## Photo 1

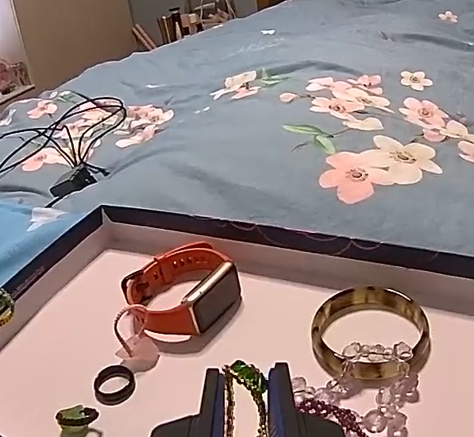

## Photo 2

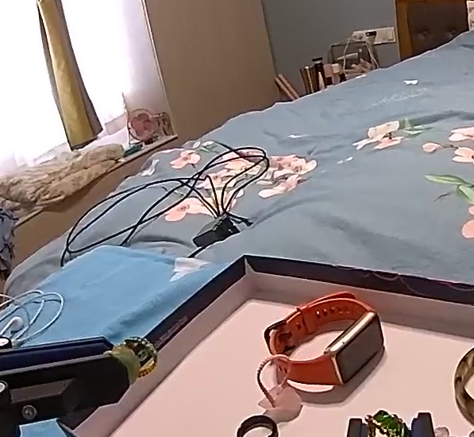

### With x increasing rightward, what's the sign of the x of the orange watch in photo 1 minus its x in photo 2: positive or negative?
negative

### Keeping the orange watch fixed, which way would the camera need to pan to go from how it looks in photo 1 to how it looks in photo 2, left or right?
left

